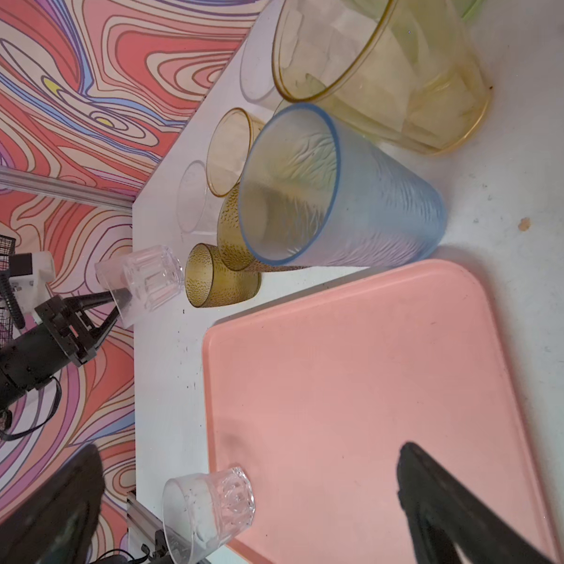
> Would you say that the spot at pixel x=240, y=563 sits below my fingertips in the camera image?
Yes
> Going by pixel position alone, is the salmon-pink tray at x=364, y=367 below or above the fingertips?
Above
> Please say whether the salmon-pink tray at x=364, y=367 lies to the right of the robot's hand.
Yes
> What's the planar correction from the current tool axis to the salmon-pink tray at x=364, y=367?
Right: 10.3 cm, then down: 10.3 cm
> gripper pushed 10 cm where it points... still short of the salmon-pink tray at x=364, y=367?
Yes
